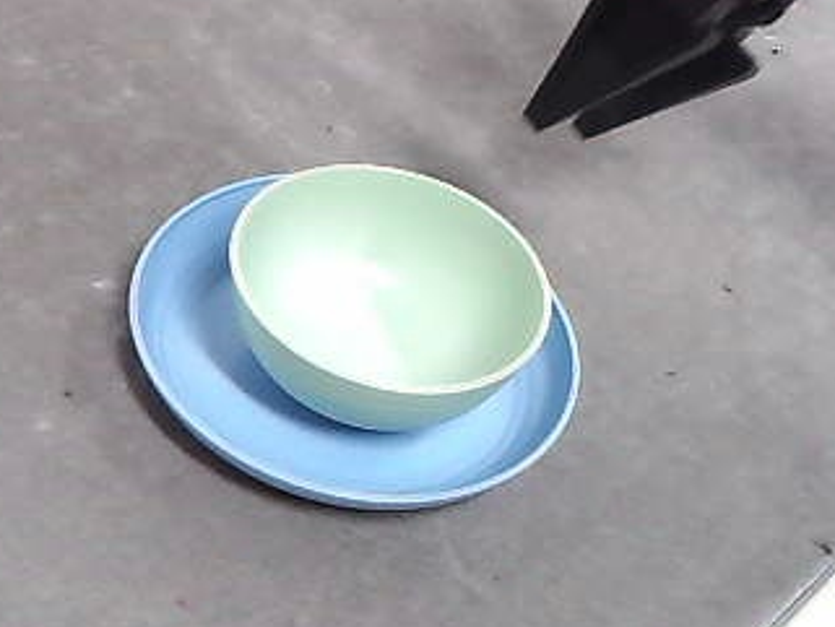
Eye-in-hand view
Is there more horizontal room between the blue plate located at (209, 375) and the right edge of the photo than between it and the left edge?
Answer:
Yes.
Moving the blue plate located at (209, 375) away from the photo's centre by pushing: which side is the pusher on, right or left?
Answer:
Right.
